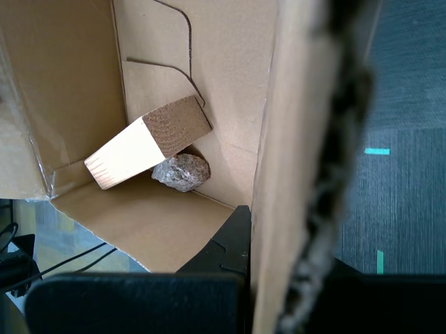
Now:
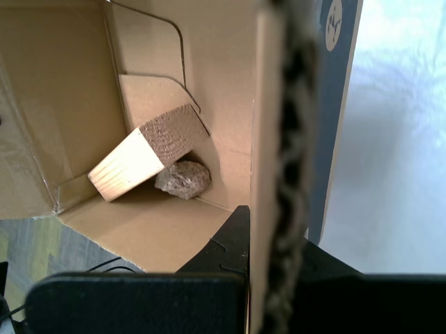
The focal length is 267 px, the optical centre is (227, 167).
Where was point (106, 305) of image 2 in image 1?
on the gripper
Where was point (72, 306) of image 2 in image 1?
on the gripper
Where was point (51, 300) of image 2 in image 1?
on the gripper
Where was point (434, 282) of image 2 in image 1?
on the gripper
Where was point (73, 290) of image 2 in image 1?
on the gripper
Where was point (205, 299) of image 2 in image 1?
on the gripper
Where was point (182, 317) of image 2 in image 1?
on the gripper
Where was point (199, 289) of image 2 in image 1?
on the gripper
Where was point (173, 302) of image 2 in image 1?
on the gripper
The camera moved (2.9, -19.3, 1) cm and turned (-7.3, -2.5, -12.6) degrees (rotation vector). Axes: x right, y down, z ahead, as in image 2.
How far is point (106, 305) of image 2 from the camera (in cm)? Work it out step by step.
In image 1: it moves with the camera, so can't triangulate
Depth ≈ 3.3 cm
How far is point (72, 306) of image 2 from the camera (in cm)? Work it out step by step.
In image 1: it moves with the camera, so can't triangulate
Depth ≈ 3.3 cm
